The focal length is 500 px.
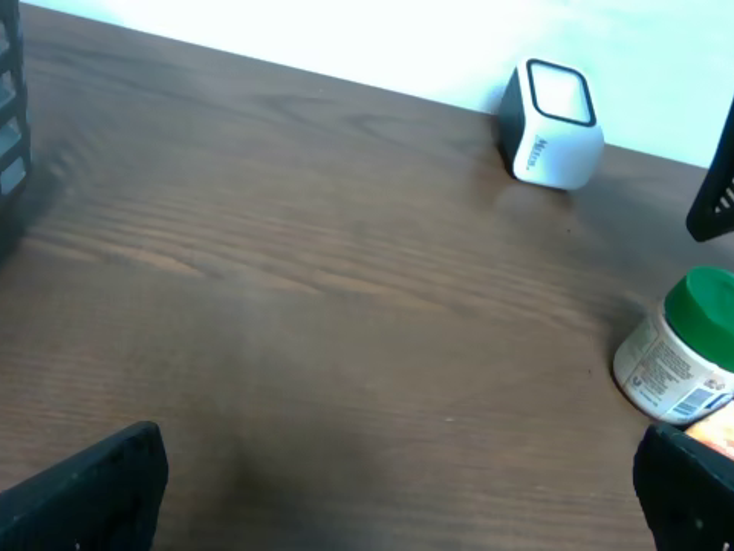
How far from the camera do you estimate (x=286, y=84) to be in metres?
0.533

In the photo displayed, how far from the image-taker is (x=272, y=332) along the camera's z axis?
0.291 m

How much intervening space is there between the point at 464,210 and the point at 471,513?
265mm

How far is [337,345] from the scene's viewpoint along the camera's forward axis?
11.62 inches

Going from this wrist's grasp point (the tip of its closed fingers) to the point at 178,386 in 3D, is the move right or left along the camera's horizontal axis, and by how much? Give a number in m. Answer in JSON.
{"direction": "left", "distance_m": 0.099}

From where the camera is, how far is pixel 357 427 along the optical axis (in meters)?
0.258

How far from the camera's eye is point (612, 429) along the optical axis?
0.294 metres

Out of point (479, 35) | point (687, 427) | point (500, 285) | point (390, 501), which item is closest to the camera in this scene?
point (390, 501)

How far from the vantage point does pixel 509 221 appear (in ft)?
1.445

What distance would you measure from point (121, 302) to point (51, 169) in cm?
13.6

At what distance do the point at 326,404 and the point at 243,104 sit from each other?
33.0cm

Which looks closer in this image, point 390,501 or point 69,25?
point 390,501

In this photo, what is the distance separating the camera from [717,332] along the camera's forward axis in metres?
0.261

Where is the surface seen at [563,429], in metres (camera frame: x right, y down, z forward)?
(0.116, 0.091, 0.286)

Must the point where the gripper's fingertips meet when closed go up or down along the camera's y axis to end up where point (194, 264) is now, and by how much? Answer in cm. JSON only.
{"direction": "up", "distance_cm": 4.1}

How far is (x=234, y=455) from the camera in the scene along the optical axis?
0.768 ft

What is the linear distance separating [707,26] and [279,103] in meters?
0.492

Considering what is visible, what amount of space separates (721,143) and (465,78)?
0.411 m

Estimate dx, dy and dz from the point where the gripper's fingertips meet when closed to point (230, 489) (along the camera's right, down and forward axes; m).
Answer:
(-0.065, 0.061, 0.128)

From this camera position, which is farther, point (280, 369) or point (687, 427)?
point (687, 427)

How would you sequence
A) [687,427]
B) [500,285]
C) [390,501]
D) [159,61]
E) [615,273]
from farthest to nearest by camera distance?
[159,61]
[615,273]
[500,285]
[687,427]
[390,501]

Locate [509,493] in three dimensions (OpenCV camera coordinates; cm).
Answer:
(7.3, 11.2, 25.0)

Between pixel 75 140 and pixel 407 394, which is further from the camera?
pixel 75 140

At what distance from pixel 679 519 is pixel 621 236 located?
44.2 centimetres

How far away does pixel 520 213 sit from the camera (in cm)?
45.4

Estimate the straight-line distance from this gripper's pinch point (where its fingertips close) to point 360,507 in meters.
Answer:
0.153

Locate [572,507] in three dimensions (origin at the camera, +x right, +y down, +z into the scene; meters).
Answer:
(0.107, 0.121, 0.251)
